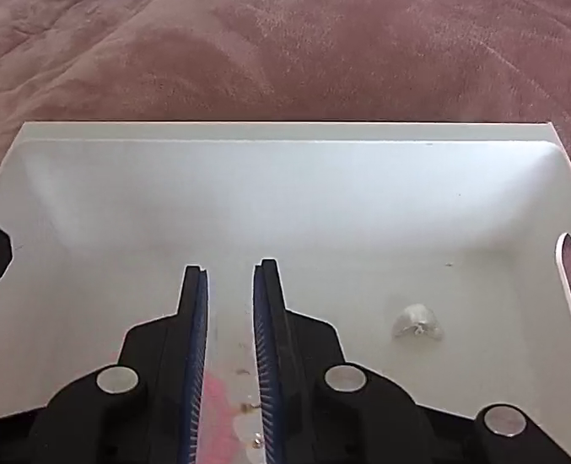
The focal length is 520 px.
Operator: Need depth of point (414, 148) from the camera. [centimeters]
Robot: 24 cm
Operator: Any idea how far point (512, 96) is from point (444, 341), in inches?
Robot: 9 in
